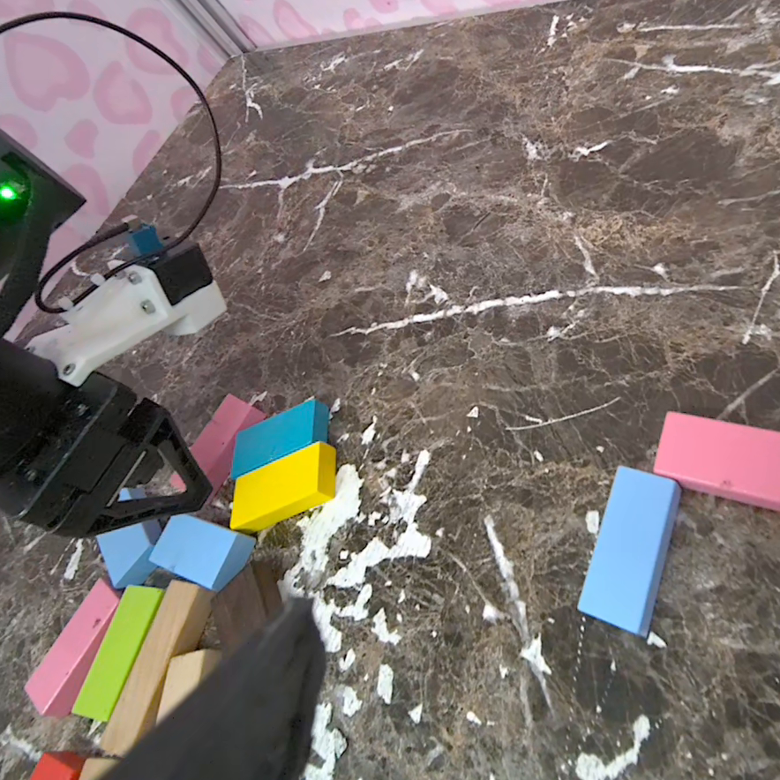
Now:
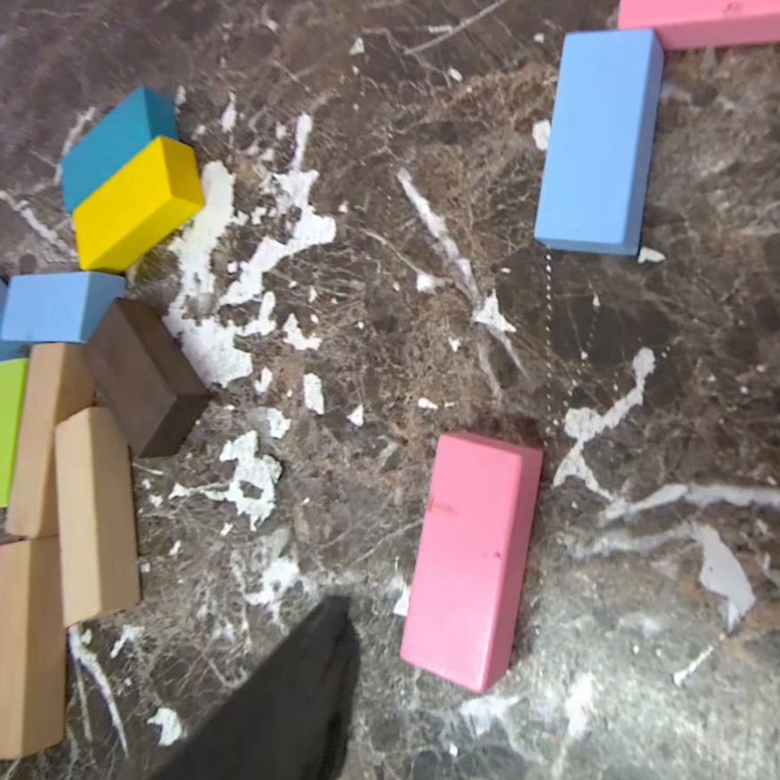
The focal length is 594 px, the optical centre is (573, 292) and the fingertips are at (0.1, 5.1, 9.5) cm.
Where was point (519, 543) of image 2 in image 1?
out of view
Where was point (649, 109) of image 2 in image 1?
[668, 529]
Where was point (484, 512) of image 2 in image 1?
out of view
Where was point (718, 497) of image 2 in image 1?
out of view
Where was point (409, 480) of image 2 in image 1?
out of view
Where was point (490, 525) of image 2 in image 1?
out of view
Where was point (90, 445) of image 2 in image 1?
[197, 683]
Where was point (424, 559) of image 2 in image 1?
out of view
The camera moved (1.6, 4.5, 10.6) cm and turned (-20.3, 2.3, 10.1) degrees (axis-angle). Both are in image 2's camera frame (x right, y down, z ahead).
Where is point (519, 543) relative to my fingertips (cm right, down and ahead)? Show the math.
In image 1: out of view, so can't triangulate
Depth by eye ≈ 17.1 cm
Right of the camera ≈ -1.6 cm
Down from the camera ≈ 6.7 cm
From the fingertips = (right, down, depth) − fingertips = (-1.6, 6.7, 17.1) − (0.1, 5.1, 9.5) = (-1.7, 1.6, 7.6) cm
Between the fingers? no
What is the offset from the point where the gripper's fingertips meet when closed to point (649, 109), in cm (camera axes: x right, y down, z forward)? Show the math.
In image 1: (668, 529)
Lens distortion: small, but non-square pixels can throw off triangulation
Depth by eye ≈ 17.6 cm
Right of the camera ≈ 2.3 cm
Down from the camera ≈ -5.1 cm
From the fingertips = (right, down, depth) − fingertips = (2.3, -5.1, 17.6) − (0.1, 5.1, 9.5) = (2.2, -10.2, 8.1) cm
Between the fingers? no
